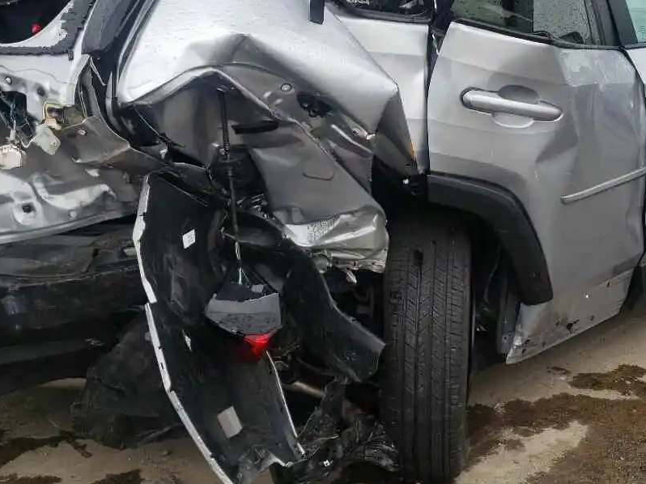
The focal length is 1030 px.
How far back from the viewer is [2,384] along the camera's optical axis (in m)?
2.97

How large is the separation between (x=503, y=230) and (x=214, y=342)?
3.04 ft

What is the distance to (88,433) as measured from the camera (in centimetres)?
280

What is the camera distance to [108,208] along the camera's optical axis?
2.61m

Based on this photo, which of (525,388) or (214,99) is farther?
(525,388)

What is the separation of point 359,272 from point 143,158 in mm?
785

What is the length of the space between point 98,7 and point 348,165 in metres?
0.74

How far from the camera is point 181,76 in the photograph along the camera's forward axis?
7.70 feet

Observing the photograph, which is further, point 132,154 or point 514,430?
point 514,430

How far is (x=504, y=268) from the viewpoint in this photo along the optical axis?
317 cm

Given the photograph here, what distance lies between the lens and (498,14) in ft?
9.64

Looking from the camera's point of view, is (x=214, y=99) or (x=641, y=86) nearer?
(x=214, y=99)

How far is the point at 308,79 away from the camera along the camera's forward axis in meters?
2.49

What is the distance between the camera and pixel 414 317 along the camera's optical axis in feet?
9.61

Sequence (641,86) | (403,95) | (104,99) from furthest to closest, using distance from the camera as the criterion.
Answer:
(641,86), (403,95), (104,99)

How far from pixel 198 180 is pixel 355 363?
0.65 meters

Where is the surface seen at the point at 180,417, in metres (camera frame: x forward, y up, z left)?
(2.42, -0.39, 0.32)

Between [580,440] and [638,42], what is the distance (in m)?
1.34

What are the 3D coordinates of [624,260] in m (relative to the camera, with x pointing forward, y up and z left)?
(3.46, -0.06, -1.02)

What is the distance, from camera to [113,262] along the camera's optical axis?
257cm

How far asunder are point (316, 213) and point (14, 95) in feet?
2.64

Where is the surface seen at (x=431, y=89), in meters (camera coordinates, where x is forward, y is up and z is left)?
(2.87, 0.43, -0.30)

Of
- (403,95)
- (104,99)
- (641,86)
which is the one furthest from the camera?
(641,86)
